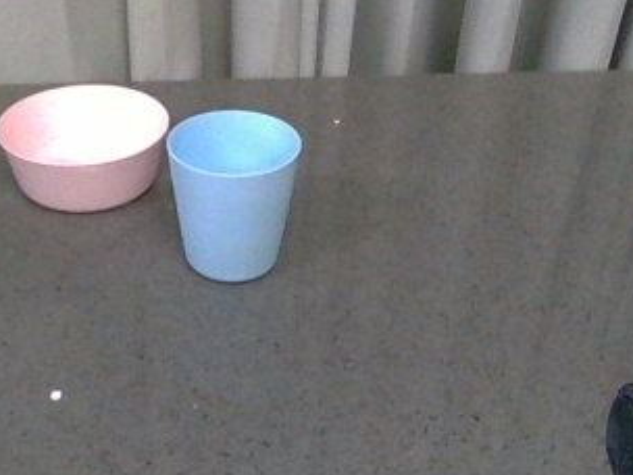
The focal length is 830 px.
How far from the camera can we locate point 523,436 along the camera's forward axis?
41.8cm

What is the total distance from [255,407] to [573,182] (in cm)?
33.2

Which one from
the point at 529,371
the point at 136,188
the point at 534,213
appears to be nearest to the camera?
the point at 529,371

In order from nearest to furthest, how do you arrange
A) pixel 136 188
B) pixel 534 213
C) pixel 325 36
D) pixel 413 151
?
pixel 136 188, pixel 534 213, pixel 413 151, pixel 325 36

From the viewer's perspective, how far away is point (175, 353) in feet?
1.46

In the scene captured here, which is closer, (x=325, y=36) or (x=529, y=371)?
(x=529, y=371)

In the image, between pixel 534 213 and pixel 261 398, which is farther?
pixel 534 213

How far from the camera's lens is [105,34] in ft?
2.33

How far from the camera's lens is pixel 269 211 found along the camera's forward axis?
18.61 inches

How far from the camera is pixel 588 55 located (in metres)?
0.79

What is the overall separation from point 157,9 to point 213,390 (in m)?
0.39

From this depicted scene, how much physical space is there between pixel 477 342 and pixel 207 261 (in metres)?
0.16

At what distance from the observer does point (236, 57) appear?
0.74 meters

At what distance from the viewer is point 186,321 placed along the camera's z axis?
0.47 m

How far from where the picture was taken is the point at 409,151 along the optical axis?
2.170ft

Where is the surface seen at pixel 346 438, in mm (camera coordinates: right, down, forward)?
(13, 96, 404)

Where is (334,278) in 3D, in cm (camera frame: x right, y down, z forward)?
(0.9, 2.5, 51.3)

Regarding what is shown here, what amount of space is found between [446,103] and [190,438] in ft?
1.45

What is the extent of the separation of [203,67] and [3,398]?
427 millimetres

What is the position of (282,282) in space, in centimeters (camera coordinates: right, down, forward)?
(-2.2, 2.7, 50.6)

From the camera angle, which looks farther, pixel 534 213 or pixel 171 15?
pixel 171 15

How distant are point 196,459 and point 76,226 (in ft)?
0.71

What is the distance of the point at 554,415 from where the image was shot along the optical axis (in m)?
0.43
